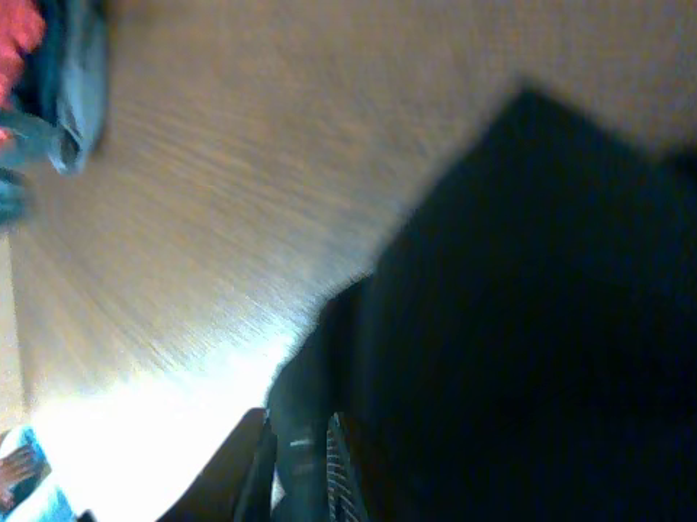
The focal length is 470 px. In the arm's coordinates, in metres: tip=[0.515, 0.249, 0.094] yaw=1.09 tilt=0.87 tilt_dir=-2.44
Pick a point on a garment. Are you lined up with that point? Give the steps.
Garment: at (537, 354)
Spot straight below the gripper: (496, 345)
Offset right in the image ≈ 0.011 m
Offset up in the image ≈ -0.002 m
Image right, in the arm's axes = (cos(yaw), sin(yaw)) = (cos(1.09), sin(1.09)) = (0.462, 0.887)
Image up, in the arm's axes = (-sin(yaw), cos(yaw)) = (-0.887, 0.462)
Move = offset right × image right + offset up × image up = 0.011 × (0.462, 0.887) + (-0.002) × (-0.887, 0.462) = (0.007, 0.009) m
Target = tip + move = (0.515, 0.249) + (0.007, 0.009) = (0.522, 0.258) m
Length of the move = √(0.007² + 0.009²) = 0.011 m
Lined up (within 0.02 m)? 0.011 < 0.02, so yes
